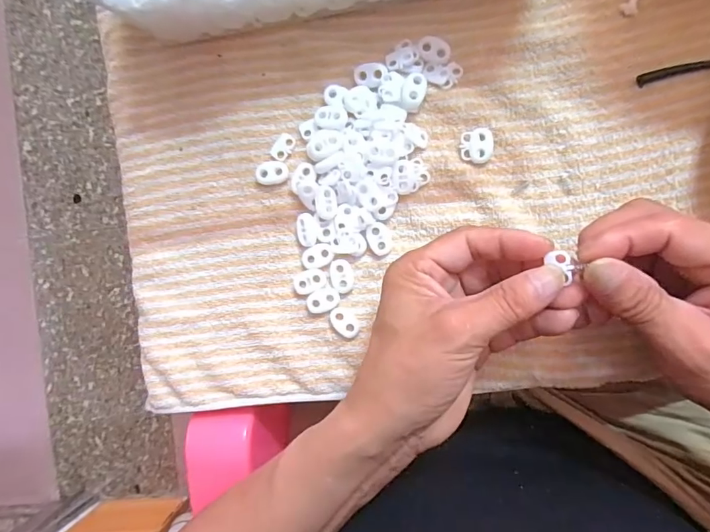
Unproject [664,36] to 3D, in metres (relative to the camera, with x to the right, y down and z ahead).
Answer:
(0.195, -0.145, 0.284)

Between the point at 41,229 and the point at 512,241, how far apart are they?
3.129 feet

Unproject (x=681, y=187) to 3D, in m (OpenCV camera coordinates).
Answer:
(0.205, -0.049, 0.283)

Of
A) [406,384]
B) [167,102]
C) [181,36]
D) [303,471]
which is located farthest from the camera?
[167,102]

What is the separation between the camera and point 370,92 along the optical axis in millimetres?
300

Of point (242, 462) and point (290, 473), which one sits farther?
point (242, 462)

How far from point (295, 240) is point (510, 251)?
0.14 meters

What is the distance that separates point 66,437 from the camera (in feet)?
2.81

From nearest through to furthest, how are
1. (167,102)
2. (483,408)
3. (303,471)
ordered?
1. (303,471)
2. (167,102)
3. (483,408)

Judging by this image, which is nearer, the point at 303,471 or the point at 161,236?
the point at 303,471

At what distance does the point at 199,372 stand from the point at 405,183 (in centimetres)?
19.3

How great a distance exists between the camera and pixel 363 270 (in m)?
0.31

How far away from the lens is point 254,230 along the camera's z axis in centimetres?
31.3

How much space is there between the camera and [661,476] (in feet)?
1.10

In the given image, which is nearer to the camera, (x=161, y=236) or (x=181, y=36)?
(x=181, y=36)

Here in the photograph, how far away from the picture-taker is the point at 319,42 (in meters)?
0.30

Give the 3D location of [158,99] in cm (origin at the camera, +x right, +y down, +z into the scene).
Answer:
(-13.6, -11.6, 31.3)

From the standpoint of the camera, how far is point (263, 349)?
1.022ft

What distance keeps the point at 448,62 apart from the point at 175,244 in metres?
0.22

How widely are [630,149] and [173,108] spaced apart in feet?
1.00

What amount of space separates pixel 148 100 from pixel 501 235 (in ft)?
0.83

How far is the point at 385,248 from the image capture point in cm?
29.9

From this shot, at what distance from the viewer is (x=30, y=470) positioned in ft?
3.99
